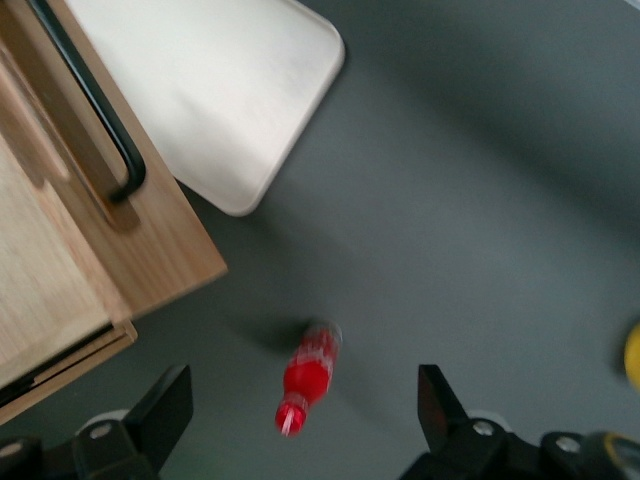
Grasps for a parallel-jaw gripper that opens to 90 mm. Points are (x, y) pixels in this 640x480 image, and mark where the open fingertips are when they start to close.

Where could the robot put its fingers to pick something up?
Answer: [[275, 388], [321, 408]]

